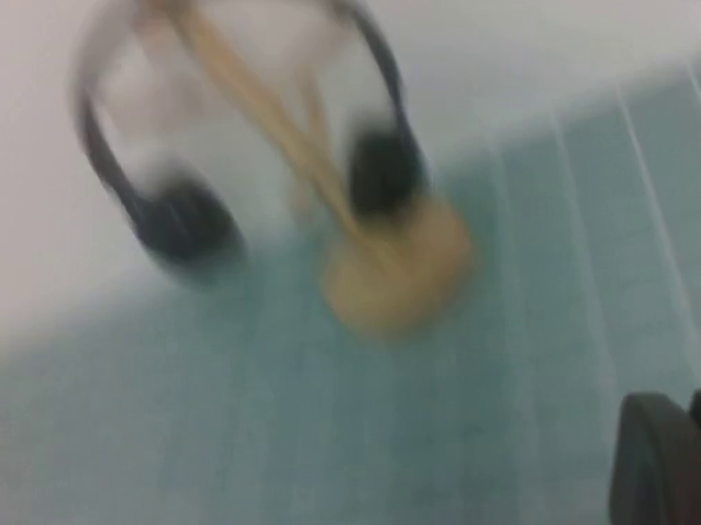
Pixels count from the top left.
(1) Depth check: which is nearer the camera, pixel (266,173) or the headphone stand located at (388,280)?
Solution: The headphone stand located at (388,280)
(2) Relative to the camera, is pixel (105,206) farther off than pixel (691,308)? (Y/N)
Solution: Y
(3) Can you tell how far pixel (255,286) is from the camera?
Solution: Approx. 61.8cm
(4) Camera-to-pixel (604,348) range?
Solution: Approx. 44.3cm
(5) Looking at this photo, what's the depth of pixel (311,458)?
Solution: Approx. 49.1cm
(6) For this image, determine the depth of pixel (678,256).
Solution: Approx. 45.6cm
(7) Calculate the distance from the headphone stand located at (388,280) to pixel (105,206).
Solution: Approx. 25.7cm
